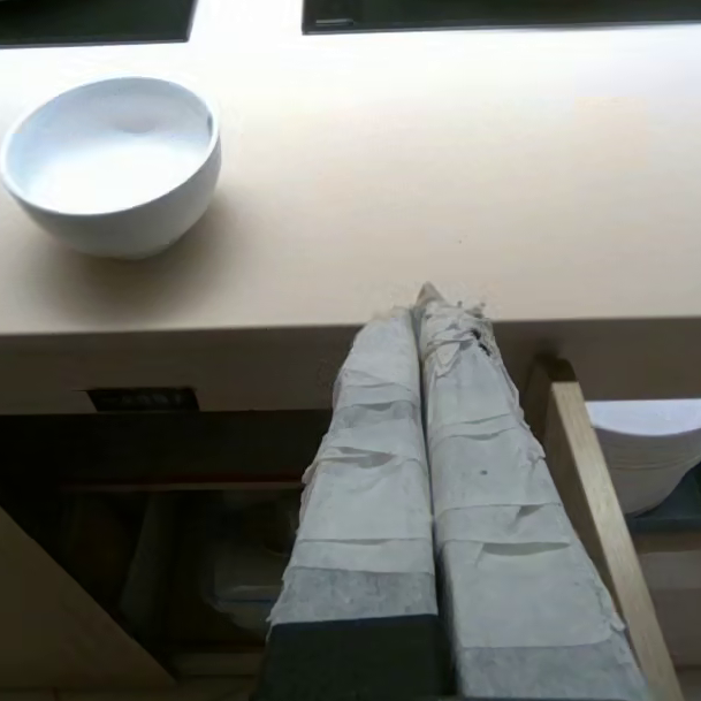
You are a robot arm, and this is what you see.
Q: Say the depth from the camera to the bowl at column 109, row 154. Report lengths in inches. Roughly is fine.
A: 17 in, roughly.
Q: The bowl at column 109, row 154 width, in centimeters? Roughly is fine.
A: Roughly 11 cm.
